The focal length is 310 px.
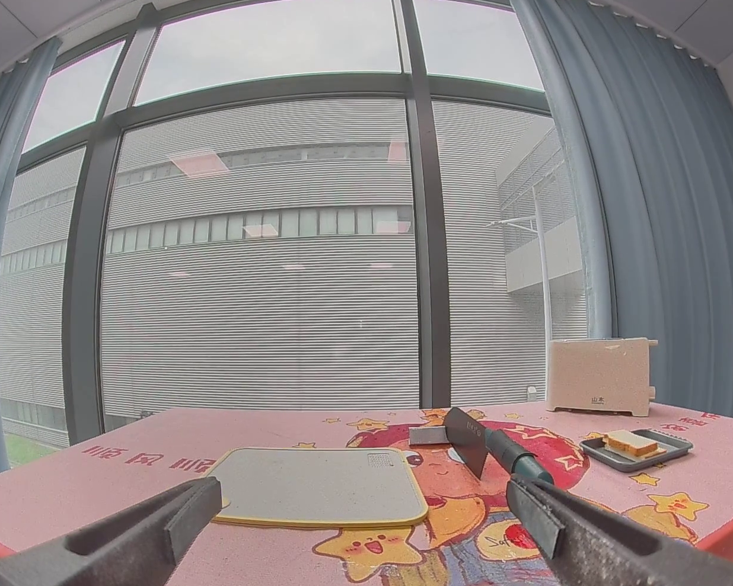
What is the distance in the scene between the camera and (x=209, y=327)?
112.4cm

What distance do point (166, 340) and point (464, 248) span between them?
121.3 centimetres

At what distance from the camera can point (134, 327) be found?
111.7 cm

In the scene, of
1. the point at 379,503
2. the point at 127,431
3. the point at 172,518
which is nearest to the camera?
the point at 172,518

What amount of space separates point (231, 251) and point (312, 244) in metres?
0.324

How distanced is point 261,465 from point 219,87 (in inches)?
60.95

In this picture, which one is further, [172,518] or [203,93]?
[203,93]

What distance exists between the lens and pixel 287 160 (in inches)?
48.08

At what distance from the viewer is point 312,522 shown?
226 millimetres

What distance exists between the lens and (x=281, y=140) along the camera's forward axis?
4.040ft

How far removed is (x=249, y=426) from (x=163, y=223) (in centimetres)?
106.6

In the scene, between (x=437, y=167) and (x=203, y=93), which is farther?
(x=203, y=93)

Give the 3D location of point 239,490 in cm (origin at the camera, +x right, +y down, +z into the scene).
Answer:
(-13.9, 21.2, 27.8)

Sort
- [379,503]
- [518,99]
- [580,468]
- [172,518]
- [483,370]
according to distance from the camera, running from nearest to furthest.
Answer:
[172,518] → [379,503] → [580,468] → [483,370] → [518,99]

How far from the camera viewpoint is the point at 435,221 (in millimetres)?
1054

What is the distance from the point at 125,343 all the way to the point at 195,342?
0.363 meters

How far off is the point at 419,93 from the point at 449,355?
101.7cm

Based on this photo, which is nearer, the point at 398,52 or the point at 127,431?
the point at 127,431

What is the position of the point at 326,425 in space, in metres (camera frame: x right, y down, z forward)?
(-0.078, 0.260, 0.572)

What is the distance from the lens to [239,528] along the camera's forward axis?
0.213 m

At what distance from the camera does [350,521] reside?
0.229 m

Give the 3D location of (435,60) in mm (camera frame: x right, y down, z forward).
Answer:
(311, -1045, 1214)

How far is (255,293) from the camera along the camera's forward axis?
1147mm
